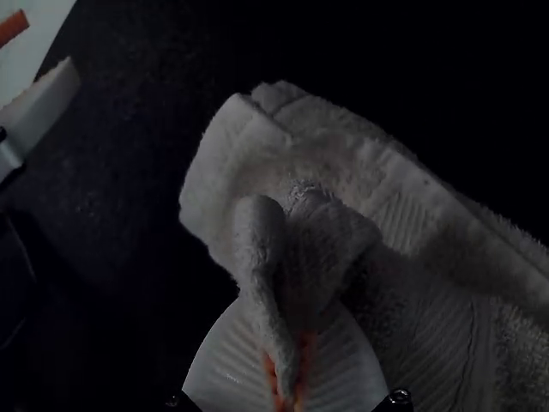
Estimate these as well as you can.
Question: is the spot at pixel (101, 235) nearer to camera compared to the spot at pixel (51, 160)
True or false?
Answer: True

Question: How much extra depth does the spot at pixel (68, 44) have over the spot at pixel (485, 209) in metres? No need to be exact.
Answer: Depth-wise, the spot at pixel (68, 44) exceeds the spot at pixel (485, 209) by 0.19 metres.

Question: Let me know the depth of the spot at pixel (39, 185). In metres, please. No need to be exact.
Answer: In this image, the depth of the spot at pixel (39, 185) is roughly 0.34 metres.

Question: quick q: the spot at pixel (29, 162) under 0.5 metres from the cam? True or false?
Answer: True

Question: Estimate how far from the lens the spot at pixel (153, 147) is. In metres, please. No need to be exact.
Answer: The depth of the spot at pixel (153, 147) is 0.26 metres.

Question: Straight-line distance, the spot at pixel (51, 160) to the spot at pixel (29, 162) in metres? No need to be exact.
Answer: The spot at pixel (29, 162) lies at a distance from the spot at pixel (51, 160) of about 0.05 metres.

